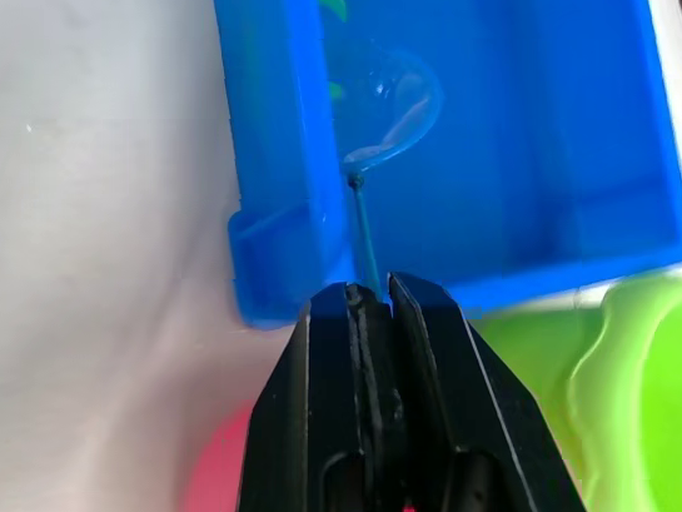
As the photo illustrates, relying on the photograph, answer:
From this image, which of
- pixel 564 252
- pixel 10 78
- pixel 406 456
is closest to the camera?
pixel 406 456

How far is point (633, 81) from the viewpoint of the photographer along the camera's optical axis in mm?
217

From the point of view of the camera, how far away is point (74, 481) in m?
0.16

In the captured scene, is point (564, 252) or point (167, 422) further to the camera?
point (564, 252)

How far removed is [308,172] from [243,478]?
0.276ft

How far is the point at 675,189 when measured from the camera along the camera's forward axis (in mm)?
204

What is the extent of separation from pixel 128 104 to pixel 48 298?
0.08m

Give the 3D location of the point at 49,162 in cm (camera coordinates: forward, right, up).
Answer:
(17.0, -10.2, 3.3)

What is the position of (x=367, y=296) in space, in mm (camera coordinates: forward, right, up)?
(82, 4, -7)

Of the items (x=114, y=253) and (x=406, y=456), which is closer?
(x=406, y=456)

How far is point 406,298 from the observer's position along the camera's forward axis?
0.252ft

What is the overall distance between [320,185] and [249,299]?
7.7 cm

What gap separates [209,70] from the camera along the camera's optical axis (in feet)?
0.67

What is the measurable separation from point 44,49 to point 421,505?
19.4cm

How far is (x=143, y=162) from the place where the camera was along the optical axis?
0.18m

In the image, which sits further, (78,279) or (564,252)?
(564,252)

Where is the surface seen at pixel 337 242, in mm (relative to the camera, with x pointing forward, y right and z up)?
(123, -1, 3)

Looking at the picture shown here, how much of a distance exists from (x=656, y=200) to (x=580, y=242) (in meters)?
0.04

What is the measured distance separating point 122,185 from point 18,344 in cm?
6.4

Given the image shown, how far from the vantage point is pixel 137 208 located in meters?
0.18

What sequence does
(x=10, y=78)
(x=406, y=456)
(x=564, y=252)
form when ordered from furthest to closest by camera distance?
(x=564, y=252) → (x=10, y=78) → (x=406, y=456)

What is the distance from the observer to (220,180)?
198 mm

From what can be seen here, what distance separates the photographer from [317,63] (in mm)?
127
